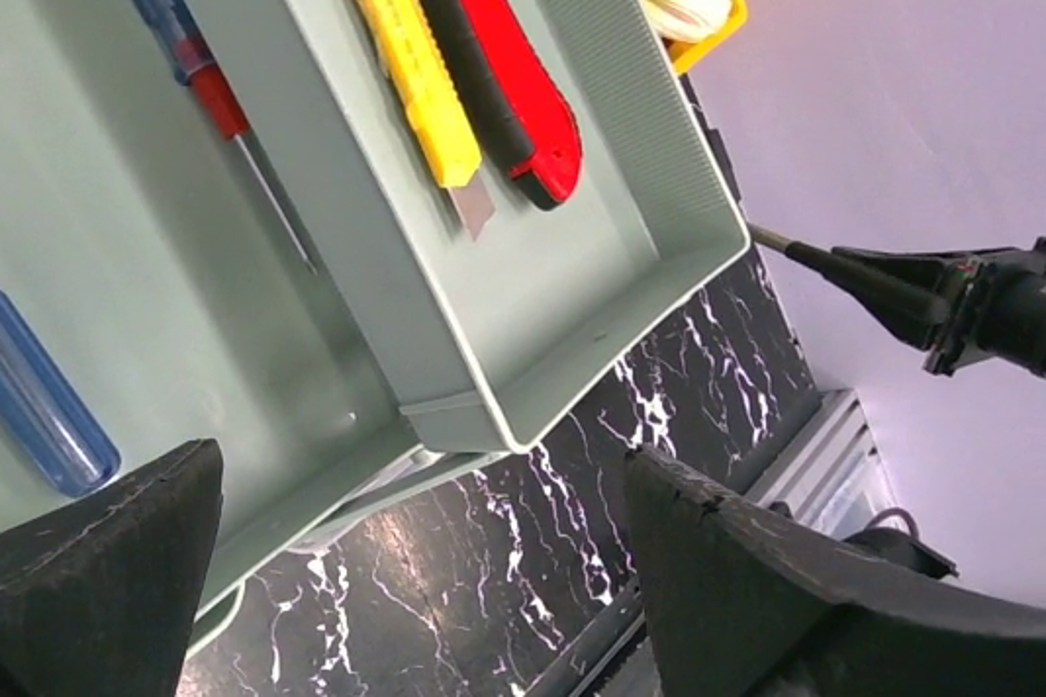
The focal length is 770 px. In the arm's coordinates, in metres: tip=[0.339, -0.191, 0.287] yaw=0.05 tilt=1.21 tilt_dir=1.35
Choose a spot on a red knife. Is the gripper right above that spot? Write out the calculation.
Red knife: at (492, 59)
Spot straight below the gripper: (174, 501)
Offset right in the image ≈ 0.071 m
Offset up in the image ≈ 0.157 m
Image right, in the arm's axes = (cos(yaw), sin(yaw)) = (cos(0.05), sin(0.05)) = (0.999, 0.050)
Image up, in the arm's axes = (-sin(yaw), cos(yaw)) = (-0.050, 0.999)
Move = offset right · image right + offset up · image up = 0.071 · (0.999, 0.050) + 0.157 · (-0.050, 0.999) = (0.063, 0.160) m
Target = tip + move = (0.339, -0.191) + (0.063, 0.160) = (0.402, -0.031) m
Length of the move = √(0.063² + 0.160²) = 0.172 m
Lined up (within 0.02 m)? 0.172 ≥ 0.02, so no
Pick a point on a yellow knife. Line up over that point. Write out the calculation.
Yellow knife: at (398, 49)
Spot straight below the gripper: (174, 501)
Offset right in the image ≈ 0.036 m
Offset up in the image ≈ 0.149 m
Image right, in the arm's axes = (cos(yaw), sin(yaw)) = (cos(0.05), sin(0.05)) = (0.999, 0.050)
Image up, in the arm's axes = (-sin(yaw), cos(yaw)) = (-0.050, 0.999)
Move = offset right · image right + offset up · image up = 0.036 · (0.999, 0.050) + 0.149 · (-0.050, 0.999) = (0.029, 0.151) m
Target = tip + move = (0.339, -0.191) + (0.029, 0.151) = (0.368, -0.040) m
Length of the move = √(0.029² + 0.151²) = 0.154 m
Lined up to begin with (within 0.02 m)? 0.154 ≥ 0.02, so no
